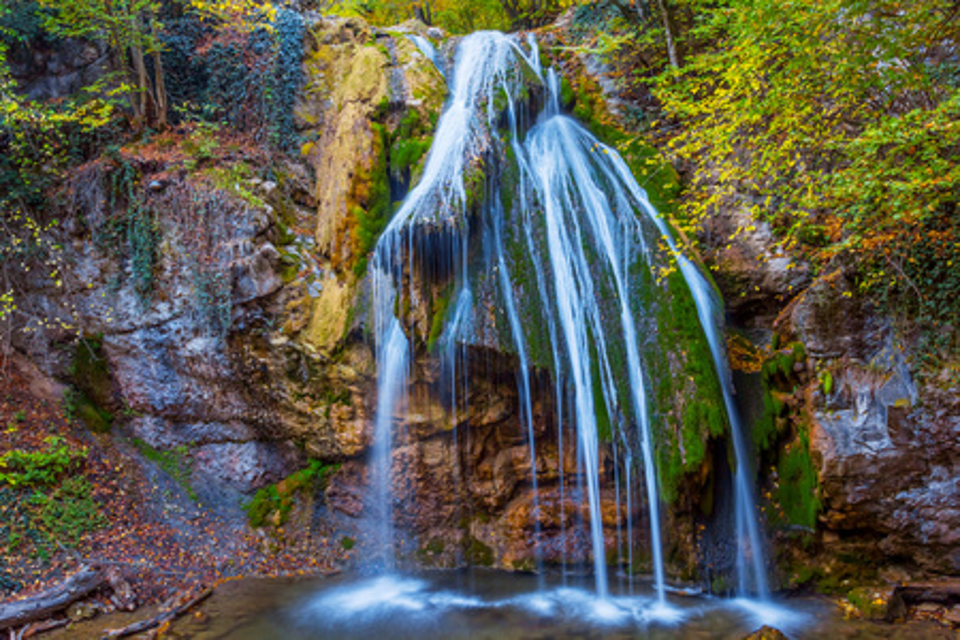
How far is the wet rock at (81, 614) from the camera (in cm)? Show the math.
Opposite edges: (67, 615), (99, 607)
Physical span ≈ 35.7 cm
Span in the image = √((99 − 67)² + (615 − 607)²) = 33 px
Focal length ≈ 500 px
Distance = focal length × physical span ÷ span in the image = 500 × 35.7 ÷ 33 = 540.9 cm
